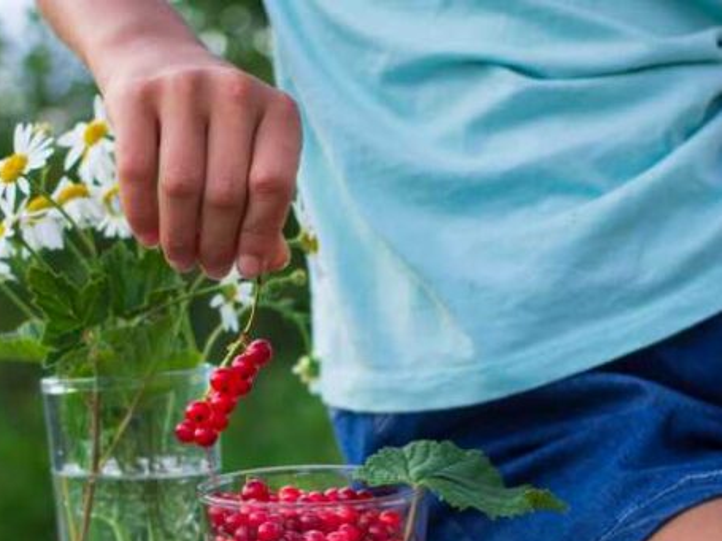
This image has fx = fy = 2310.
(1) What's the depth to the clear glass vase at column 130, row 532, in centimeters? No need to be exact. Write numbers in words.
Solution: eighty-six centimetres
(2) camera distance: point column 307, row 53 less than the red currant sprig at column 222, row 395? (Y/N)
Solution: N
(3) Say the depth of point column 654, row 386. Give it in centimeters. No need to be exact. Write numbers in words.
Solution: eighty-two centimetres
(4) Point column 307, row 53 and the red currant sprig at column 222, row 395: distance, in centimeters? No need to be exact. Write numbers in words.
Solution: nineteen centimetres
(5) Quick one: depth of the bouquet of daisies at column 105, row 345, in centimeters? No need to be exact. Write numbers in words.
Solution: eighty-four centimetres
(6) Estimate depth: point column 635, row 189. Give it in centimeters. No need to be exact. Write numbers in words.
Solution: eighty-three centimetres
(7) What's the length of the vector from the clear glass vase at column 130, row 532 to the bouquet of daisies at column 105, row 345, in centimeters? No need to be exact. Write numbers in words.
Solution: seven centimetres
